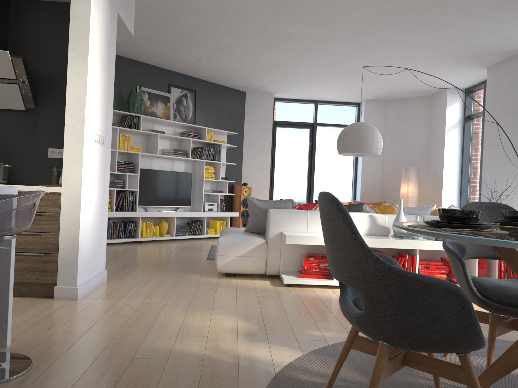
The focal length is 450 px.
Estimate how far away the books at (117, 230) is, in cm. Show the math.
Opposite edges: (117, 222), (117, 238)
Real span ≈ 26.1 cm
Span in pixels = 238 - 222 = 16 px
Distance = focal length × real span / span in pixels = 450 × 26.1 / 16 = 734.1 cm
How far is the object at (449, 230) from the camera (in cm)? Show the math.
Opposite edges: (407, 226), (507, 230)
Real span ≈ 38.8 cm
Span in pixels = √((507 - 407)² + (230 - 226)²) = 100 px
Distance = focal length × real span / span in pixels = 450 × 38.8 / 100 = 174.6 cm
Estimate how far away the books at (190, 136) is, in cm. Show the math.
Opposite edges: (181, 134), (200, 137)
Real span ≈ 35.7 cm
Span in pixels = √((200 - 181)² + (137 - 134)²) = 19 px
Distance = focal length × real span / span in pixels = 450 × 35.7 / 19 = 845.5 cm
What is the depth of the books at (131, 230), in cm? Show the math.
Opposite edges: (132, 221), (130, 238)
Real span ≈ 27.0 cm
Span in pixels = √((132 - 130)² + (238 - 221)²) = 17 px
Distance = focal length × real span / span in pixels = 450 × 27.0 / 17 = 714.7 cm
